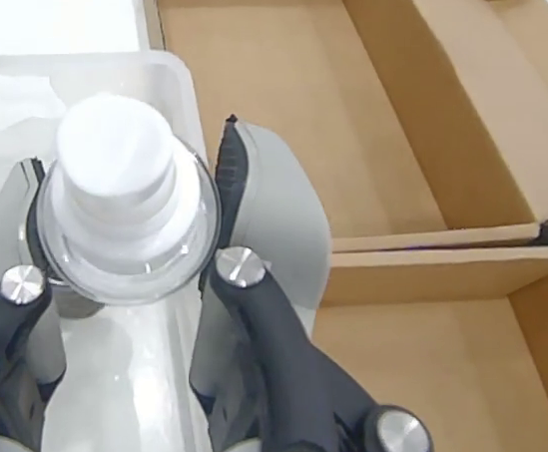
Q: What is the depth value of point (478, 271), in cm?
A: 32.5 centimetres.
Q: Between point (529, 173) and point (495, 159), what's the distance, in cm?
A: 2.6 centimetres.
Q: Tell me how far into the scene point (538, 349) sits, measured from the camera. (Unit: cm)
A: 36.5 centimetres.
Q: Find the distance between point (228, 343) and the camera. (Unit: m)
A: 0.089 metres.
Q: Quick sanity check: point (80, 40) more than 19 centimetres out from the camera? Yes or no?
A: Yes.
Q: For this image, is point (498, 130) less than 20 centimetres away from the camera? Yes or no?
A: No.
